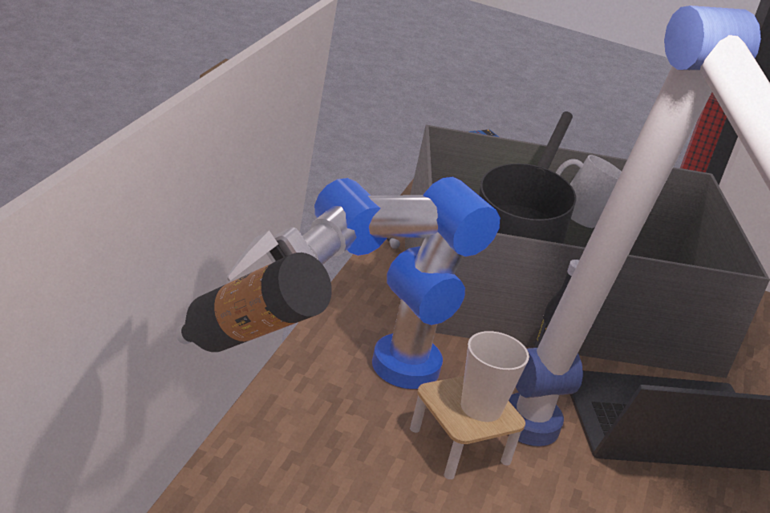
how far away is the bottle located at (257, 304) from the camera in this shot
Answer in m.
1.43 metres or so.
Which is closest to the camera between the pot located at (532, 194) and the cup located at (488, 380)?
The cup is nearer.
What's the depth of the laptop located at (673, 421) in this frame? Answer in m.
Roughly 1.63 metres.
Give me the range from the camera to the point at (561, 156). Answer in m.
Approximately 2.17 metres.
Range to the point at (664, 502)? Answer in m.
It's roughly 1.65 metres from the lens.
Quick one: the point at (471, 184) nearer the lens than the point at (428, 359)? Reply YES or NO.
NO
